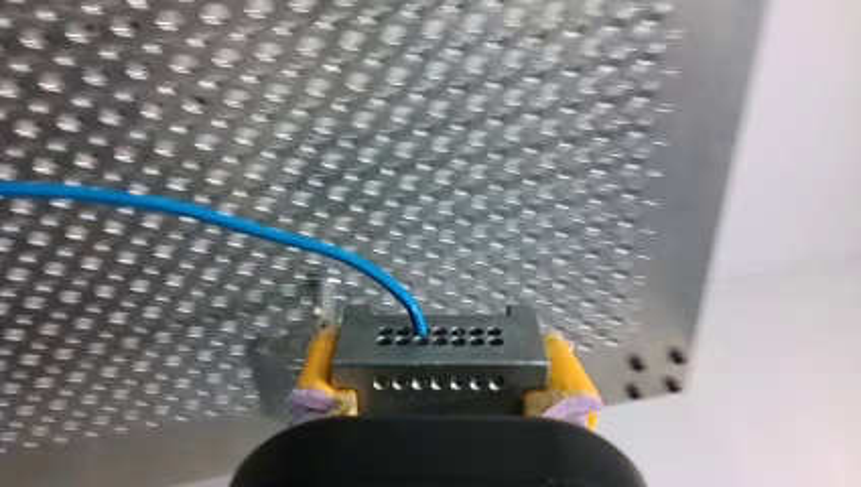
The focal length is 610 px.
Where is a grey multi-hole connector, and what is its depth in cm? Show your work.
Location: (461, 370)
Edge pixels: (334, 360), (547, 360)
Span in pixels = 547 − 334 = 213 px
Physical span ≈ 3.9 cm
Distance = focal length × physical span ÷ span in pixels = 610 × 3.9 ÷ 213 = 11.2 cm
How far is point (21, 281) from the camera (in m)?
0.34
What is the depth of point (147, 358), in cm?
37.7
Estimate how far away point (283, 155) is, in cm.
31.6
